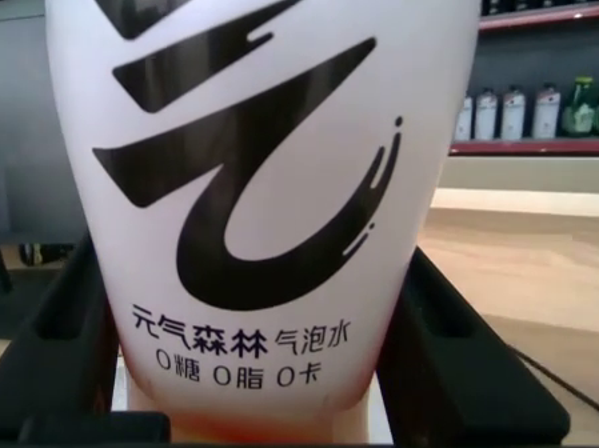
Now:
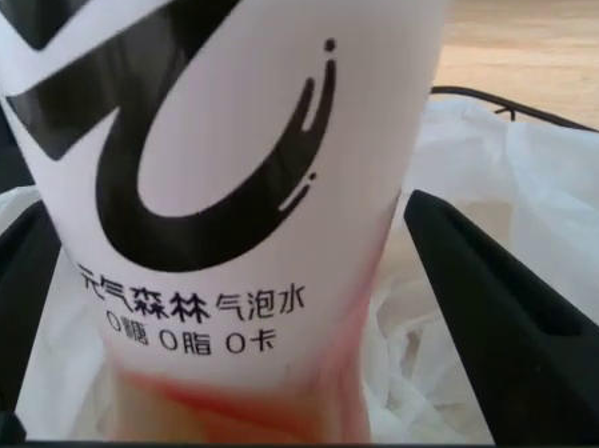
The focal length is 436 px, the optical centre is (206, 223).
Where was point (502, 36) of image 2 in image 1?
hidden
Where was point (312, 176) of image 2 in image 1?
moved
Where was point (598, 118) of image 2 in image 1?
hidden
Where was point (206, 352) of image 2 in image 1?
moved
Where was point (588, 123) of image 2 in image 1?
hidden
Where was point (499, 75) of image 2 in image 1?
hidden
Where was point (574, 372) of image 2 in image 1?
on the gripper
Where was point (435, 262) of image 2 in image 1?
on the gripper
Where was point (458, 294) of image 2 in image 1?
on the gripper
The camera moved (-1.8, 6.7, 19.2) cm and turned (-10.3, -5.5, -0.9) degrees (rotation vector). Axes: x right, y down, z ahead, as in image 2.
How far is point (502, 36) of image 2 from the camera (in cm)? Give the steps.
In image 1: hidden, so can't triangulate
Estimated depth ≈ 33.6 cm
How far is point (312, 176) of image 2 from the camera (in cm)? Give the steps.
In image 1: it moved, so can't triangulate
Estimated depth ≈ 5.8 cm
